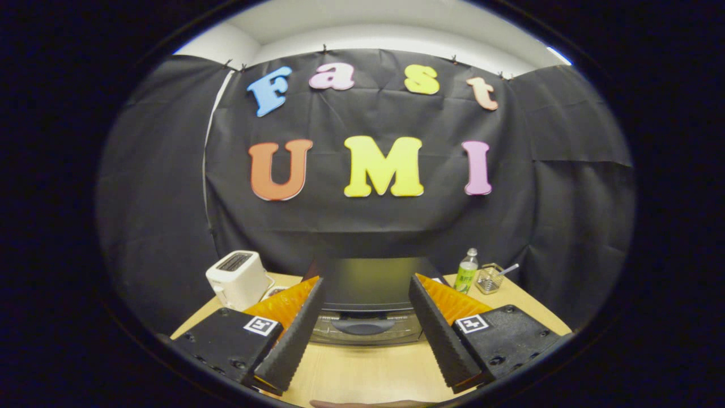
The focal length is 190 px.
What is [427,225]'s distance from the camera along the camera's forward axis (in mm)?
760

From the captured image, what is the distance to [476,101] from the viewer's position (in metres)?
0.72

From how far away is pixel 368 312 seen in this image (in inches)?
10.47

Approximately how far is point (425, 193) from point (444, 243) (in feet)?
0.92

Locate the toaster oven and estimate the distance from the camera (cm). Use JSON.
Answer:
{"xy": [367, 292], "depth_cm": 32.7}

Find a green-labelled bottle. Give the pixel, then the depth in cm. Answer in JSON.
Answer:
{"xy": [466, 272], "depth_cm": 47.1}

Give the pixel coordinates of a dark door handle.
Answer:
(363,326)

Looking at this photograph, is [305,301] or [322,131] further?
[322,131]

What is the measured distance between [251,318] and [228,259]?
1.790ft

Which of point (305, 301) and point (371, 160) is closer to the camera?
point (305, 301)

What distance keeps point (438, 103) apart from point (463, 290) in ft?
3.12

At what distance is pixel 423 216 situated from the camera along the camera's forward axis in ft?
2.49

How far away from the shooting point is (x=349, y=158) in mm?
746

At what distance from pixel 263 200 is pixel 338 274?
1.807 ft

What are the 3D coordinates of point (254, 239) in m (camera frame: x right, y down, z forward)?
(-0.511, 0.145, 0.721)

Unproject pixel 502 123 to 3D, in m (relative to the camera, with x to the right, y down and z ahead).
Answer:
(0.760, -0.569, 0.711)

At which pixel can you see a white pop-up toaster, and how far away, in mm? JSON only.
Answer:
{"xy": [238, 279], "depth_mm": 374}

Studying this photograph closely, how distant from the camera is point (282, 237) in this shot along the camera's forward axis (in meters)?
0.74

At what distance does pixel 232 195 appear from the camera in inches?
26.97

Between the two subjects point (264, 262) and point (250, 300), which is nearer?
point (250, 300)

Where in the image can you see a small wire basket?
(490, 278)

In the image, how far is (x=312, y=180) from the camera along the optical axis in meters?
0.73
